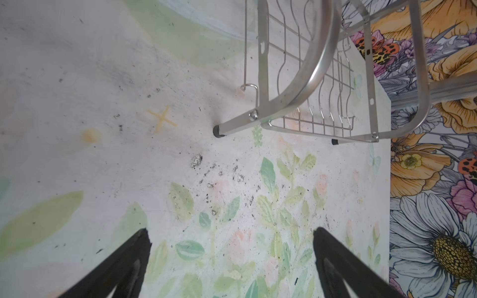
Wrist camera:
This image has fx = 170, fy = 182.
sideways move needed to align with the rack located at 325,51? Answer: 0.057 m to the right, approximately.
If the gripper moves 0.05 m in the direction it points, is it still short of the yellow cross located at 161,117, or not? Answer: Yes.
How far away from the viewer does the rack located at 325,51 sit? Answer: The rack located at 325,51 sits about 0.099 m away.
